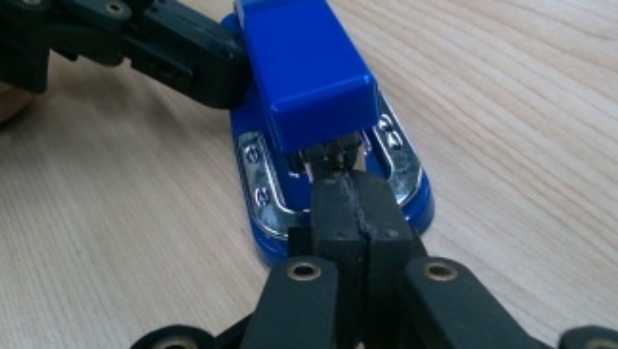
**Question:** Give me the range from the camera to the stapler @ (302, 50).
**Answer:** Roughly 96 millimetres from the viewpoint.

**Question:** Taking depth into account, what's the distance between the stapler @ (302, 50) and the point at (561, 206)?
**Answer:** Somewhere around 93 millimetres.

**Question:** Of the two, the point at (464, 29) and the point at (243, 153), which one is farther back?
**Answer:** It's the point at (464, 29).

**Question:** What depth does the camera see the point at (220, 124) at?
**Answer:** The point at (220, 124) sits about 171 millimetres away.

